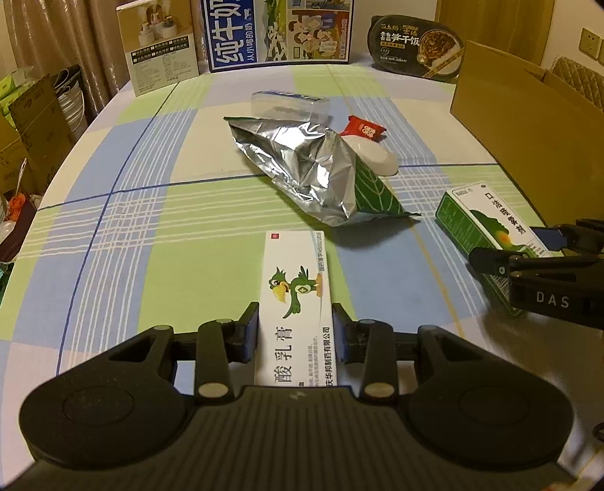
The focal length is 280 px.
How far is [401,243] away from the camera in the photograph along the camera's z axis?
0.212 metres

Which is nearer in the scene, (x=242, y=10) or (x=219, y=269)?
(x=219, y=269)

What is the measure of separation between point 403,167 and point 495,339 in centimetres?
18.9

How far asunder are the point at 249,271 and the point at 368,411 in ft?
0.496

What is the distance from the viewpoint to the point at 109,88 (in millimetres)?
1053

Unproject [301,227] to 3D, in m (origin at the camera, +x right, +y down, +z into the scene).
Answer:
(0.000, -0.014, 0.220)

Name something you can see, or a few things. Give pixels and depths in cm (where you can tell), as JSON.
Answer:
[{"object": "clear plastic box", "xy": [291, 106]}, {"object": "red sachet", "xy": [363, 129], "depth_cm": 27.8}, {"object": "green bird", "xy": [295, 299], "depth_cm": 14.8}, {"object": "white spoon", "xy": [375, 154], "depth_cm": 25.9}, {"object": "spray box", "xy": [481, 223], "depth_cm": 17.9}]

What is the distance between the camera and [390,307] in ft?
0.584

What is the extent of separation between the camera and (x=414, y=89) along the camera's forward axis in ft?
1.364

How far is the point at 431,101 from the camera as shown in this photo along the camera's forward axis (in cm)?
38.9

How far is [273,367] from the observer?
4.98 inches

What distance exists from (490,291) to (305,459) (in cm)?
20.2

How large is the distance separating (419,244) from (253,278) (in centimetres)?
13.0

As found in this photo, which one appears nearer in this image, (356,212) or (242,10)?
(356,212)

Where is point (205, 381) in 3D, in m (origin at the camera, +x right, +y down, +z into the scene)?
(-0.024, 0.035, 0.063)

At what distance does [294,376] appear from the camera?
0.406ft

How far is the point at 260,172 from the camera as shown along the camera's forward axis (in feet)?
0.862

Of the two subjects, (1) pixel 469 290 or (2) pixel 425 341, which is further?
(1) pixel 469 290
